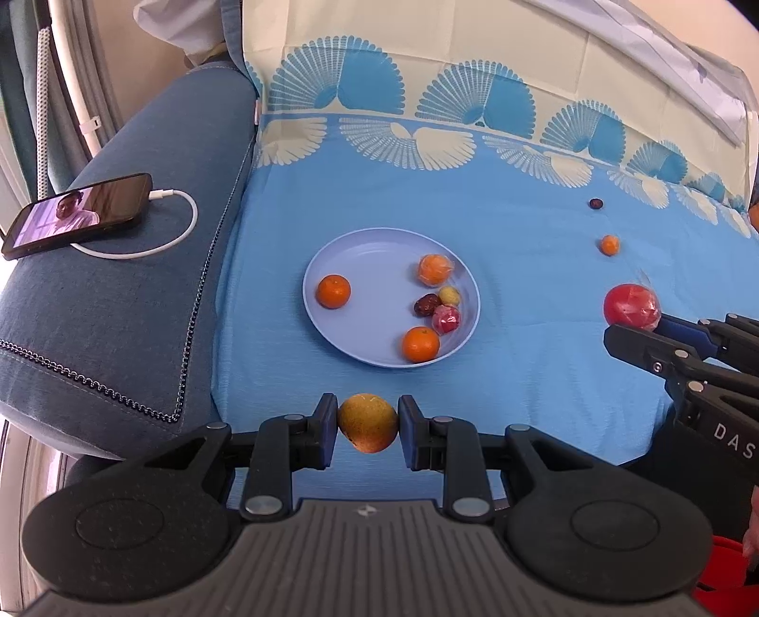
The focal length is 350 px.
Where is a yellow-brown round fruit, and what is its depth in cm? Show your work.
Location: (367, 418)
Opposite edges: (348, 439), (389, 403)
Span in the image = √((389 − 348)² + (439 − 403)²) = 55 px
Physical span ≈ 2.1 cm
Distance from the camera = focal length × physical span / span in the image = 350 × 2.1 / 55 = 13.4 cm
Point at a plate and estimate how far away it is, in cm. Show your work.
Location: (378, 260)
Opposite edges: (303, 298), (479, 298)
Span in the image = 479 − 303 = 176 px
Physical span ≈ 20.0 cm
Distance from the camera = focal length × physical span / span in the image = 350 × 20.0 / 176 = 39.8 cm
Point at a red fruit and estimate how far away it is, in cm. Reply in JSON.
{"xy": [631, 305], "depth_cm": 14.7}
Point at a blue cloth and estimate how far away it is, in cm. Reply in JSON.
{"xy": [536, 363], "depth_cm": 37.3}
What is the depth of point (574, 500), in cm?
5.5
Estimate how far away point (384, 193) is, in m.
0.537
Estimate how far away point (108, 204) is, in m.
0.237
